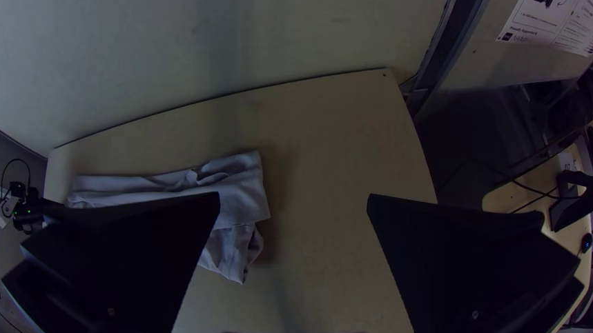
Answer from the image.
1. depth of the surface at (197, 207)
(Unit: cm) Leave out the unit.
8.7
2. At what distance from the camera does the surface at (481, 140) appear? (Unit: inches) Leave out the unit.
23.6
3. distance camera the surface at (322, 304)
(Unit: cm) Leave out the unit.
36.9
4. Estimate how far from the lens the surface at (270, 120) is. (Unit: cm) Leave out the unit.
47.6
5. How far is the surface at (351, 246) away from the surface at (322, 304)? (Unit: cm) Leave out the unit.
11.9
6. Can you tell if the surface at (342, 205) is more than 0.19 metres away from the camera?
Yes
